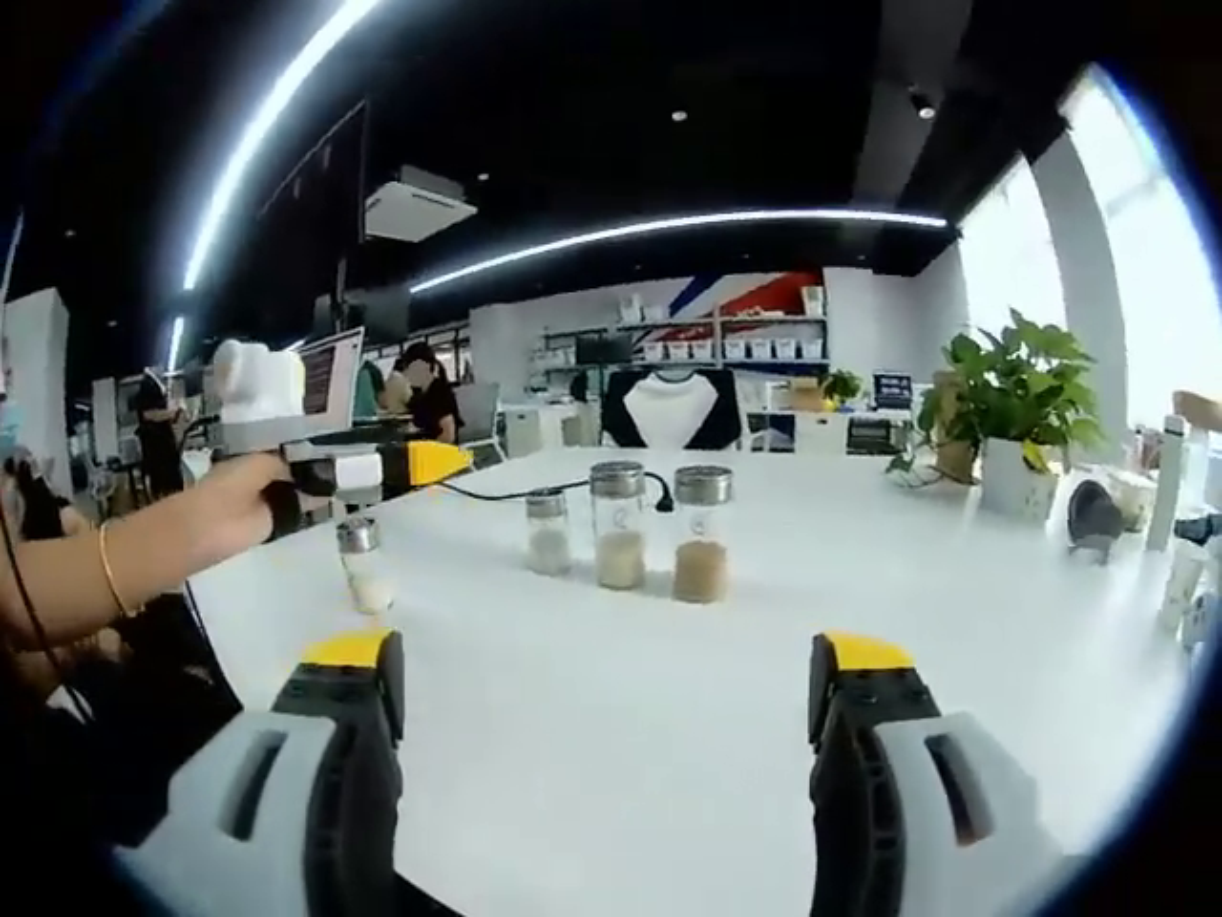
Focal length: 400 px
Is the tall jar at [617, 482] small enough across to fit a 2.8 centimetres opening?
No.

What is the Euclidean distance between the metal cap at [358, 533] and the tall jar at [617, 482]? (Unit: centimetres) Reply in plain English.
A straight line from the metal cap at [358, 533] to the tall jar at [617, 482] would be 25.2 centimetres long.

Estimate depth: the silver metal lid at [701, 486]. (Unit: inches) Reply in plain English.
The silver metal lid at [701, 486] has a depth from the camera of 13.4 inches.

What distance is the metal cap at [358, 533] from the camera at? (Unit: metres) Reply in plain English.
The estimated depth of the metal cap at [358, 533] from the camera is 0.317 metres.

